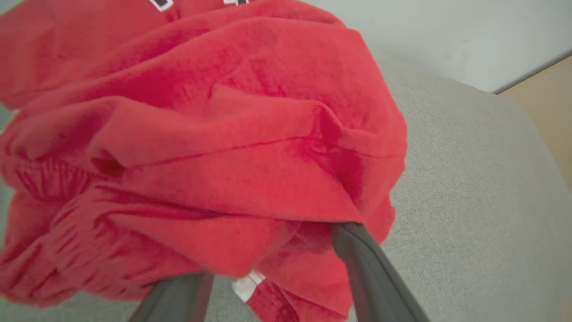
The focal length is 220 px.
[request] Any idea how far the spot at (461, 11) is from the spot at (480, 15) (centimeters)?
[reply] 4.6 centimeters.
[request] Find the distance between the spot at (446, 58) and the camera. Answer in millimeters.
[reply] 531 millimeters.
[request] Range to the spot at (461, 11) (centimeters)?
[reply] 43.0 centimeters.
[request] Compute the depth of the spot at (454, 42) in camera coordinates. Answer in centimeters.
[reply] 49.0 centimeters.
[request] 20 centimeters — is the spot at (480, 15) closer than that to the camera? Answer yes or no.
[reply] No.
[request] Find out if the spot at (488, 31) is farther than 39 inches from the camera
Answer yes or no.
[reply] No.
